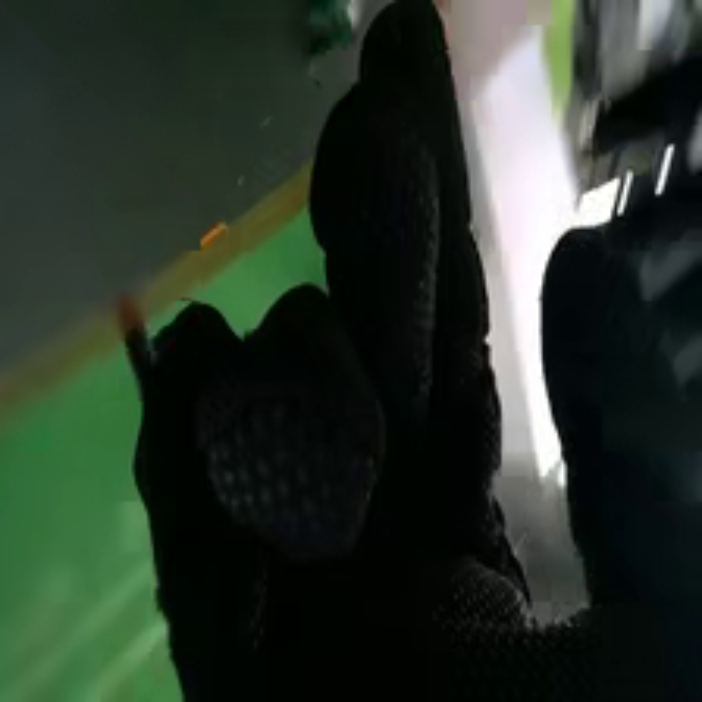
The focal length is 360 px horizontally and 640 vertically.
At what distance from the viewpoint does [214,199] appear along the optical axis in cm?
23.7
